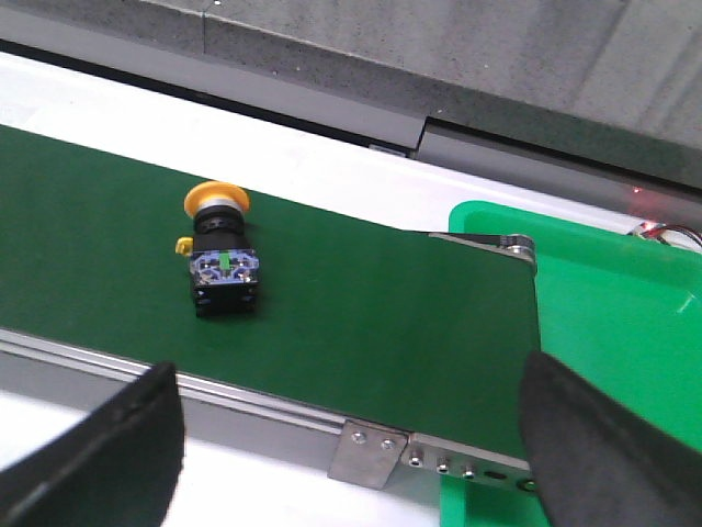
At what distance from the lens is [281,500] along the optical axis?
30.3cm

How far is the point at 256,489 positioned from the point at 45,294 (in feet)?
0.510

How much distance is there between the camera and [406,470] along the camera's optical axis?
32.8cm

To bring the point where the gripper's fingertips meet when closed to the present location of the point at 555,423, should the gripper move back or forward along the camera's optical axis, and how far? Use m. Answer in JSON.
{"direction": "back", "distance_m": 0.017}

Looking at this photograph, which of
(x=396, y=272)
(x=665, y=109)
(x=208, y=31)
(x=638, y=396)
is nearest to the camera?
(x=396, y=272)

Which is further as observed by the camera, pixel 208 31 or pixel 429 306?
pixel 208 31

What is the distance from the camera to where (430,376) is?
0.979 ft

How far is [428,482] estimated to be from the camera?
32.6 centimetres

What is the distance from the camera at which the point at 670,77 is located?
584mm

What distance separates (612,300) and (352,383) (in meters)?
0.285

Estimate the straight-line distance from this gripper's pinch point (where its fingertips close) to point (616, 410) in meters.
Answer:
0.050

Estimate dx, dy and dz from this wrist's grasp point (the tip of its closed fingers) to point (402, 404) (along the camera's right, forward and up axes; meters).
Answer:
(0.026, 0.166, -0.048)

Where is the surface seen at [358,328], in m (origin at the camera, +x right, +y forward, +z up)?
(0.006, 0.311, -0.045)

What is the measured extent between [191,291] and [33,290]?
0.080m

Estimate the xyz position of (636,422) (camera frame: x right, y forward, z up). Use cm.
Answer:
(4.5, 8.4, -2.6)

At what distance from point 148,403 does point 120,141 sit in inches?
17.25

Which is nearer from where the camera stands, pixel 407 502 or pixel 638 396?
pixel 407 502

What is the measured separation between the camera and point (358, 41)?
499 millimetres

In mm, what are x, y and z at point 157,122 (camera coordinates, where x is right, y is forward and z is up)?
(-179, 511, 121)

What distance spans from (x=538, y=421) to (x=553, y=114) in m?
0.433

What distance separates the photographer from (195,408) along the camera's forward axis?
0.323 meters

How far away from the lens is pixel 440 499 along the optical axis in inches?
11.57

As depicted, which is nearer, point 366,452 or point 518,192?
point 366,452

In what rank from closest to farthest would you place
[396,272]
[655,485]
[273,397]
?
[655,485]
[273,397]
[396,272]

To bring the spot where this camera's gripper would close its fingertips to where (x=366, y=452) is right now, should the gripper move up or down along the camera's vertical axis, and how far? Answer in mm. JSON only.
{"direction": "down", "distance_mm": 74}

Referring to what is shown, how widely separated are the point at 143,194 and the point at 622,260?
396 millimetres

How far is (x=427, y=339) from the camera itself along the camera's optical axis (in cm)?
31.5
